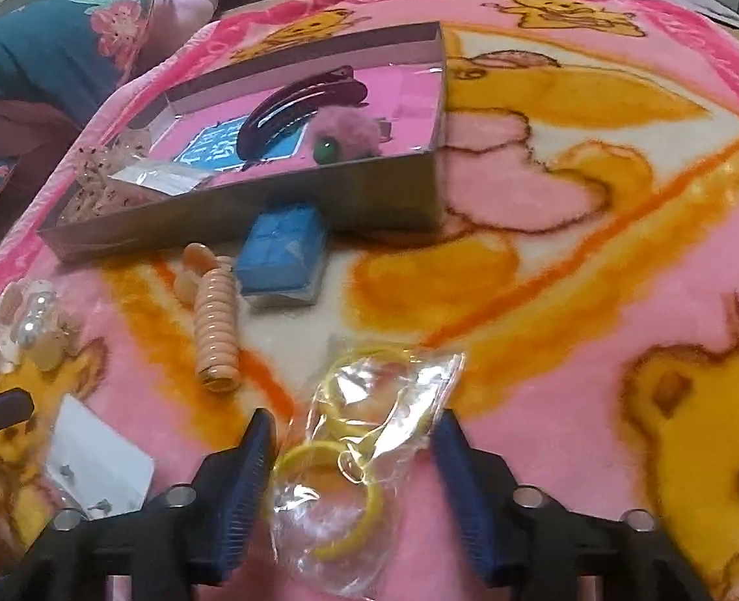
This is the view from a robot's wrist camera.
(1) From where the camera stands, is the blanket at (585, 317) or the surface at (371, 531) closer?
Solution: It looks like the surface at (371, 531) is nearer.
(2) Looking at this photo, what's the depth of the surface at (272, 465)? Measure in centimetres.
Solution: 11.2 centimetres.
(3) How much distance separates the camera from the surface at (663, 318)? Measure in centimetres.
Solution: Around 12.5 centimetres.
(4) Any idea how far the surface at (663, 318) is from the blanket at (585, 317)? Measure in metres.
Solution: That's roughly 0.035 metres.
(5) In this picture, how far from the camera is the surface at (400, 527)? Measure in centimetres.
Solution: Looks like 10.4 centimetres.
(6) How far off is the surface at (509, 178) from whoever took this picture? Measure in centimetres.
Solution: I'd estimate 19.5 centimetres.
